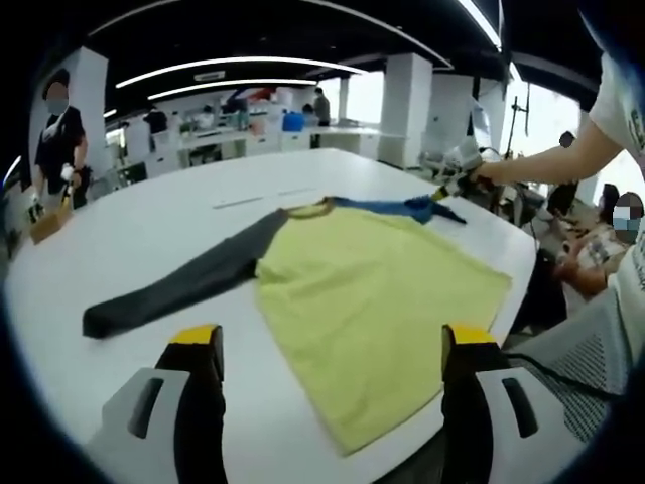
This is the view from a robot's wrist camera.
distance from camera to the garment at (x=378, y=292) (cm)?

~27.2 cm

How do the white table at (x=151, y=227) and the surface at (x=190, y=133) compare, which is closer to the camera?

the white table at (x=151, y=227)

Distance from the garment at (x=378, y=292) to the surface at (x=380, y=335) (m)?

~0.067 m

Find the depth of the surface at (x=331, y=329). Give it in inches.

~8.7 in

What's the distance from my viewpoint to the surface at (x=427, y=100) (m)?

~3.528 m

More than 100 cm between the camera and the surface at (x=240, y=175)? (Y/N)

N

